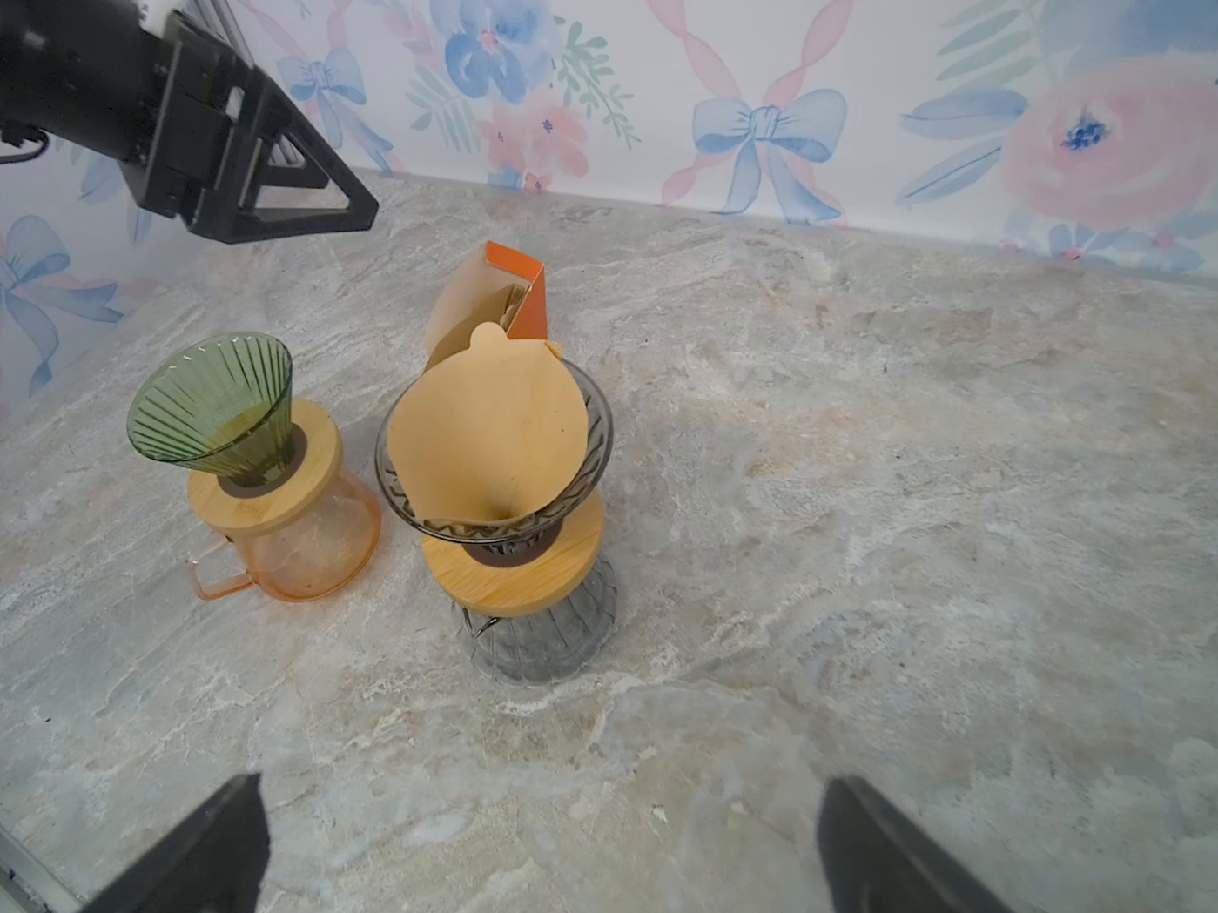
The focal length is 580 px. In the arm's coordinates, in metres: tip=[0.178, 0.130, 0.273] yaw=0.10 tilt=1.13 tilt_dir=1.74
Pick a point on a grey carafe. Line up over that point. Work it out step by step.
Grey carafe: pixel (540, 641)
Spot straight below the gripper: (612, 910)
Error right in the image: about -0.030 m
Error up in the image: about 0.119 m
Image right, in the arm's axes = (cos(yaw), sin(yaw)) = (cos(0.10), sin(0.10)) = (0.995, 0.100)
Image up, in the arm's axes = (-sin(yaw), cos(yaw)) = (-0.100, 0.995)
Move = error right * image right + error up * image up = -0.030 * (0.995, 0.100) + 0.119 * (-0.100, 0.995) = (-0.042, 0.115) m
Goal = tip + move = (0.178, 0.130) + (-0.042, 0.115) = (0.136, 0.245) m
Distance to move = sqrt((-0.042)^2 + 0.115^2) = 0.122 m
Lined up already (within 0.02 m)? 0.122 >= 0.02, so no
